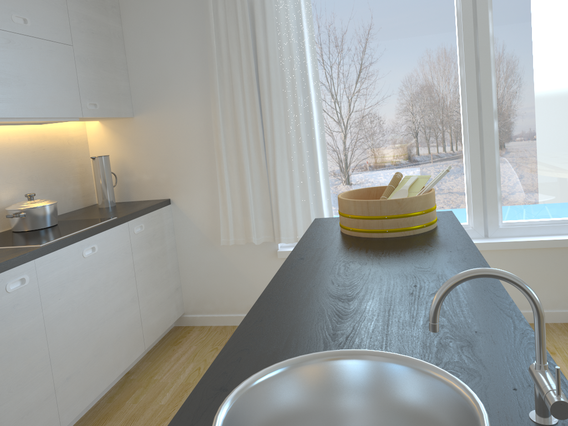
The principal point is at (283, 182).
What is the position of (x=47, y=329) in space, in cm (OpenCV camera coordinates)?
(-106, 66, 221)

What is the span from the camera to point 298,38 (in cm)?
316

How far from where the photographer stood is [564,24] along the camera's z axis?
2.94 meters

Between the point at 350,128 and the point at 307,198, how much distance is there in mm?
557

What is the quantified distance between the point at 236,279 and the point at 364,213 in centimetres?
190

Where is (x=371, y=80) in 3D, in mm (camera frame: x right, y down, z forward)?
(571, -666, 3210)

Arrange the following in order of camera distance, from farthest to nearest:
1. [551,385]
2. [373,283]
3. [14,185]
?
[14,185], [373,283], [551,385]

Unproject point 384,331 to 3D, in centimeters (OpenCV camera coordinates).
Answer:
(20, 30, 100)

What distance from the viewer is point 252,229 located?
3.27m

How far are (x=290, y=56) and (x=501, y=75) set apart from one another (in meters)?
1.32

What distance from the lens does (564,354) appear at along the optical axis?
8.82ft

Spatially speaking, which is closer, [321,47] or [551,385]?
[551,385]

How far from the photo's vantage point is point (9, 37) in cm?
238

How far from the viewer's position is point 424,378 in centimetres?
84

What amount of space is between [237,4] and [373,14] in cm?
87

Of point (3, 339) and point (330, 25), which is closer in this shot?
point (3, 339)

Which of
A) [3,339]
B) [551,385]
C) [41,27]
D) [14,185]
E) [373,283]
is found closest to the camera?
[551,385]

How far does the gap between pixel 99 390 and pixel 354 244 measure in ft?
5.57

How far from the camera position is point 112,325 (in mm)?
2702

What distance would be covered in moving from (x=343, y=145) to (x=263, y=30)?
0.92 m

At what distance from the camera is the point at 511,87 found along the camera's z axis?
304cm

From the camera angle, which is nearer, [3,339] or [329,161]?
[3,339]

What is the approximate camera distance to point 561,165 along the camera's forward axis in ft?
9.98
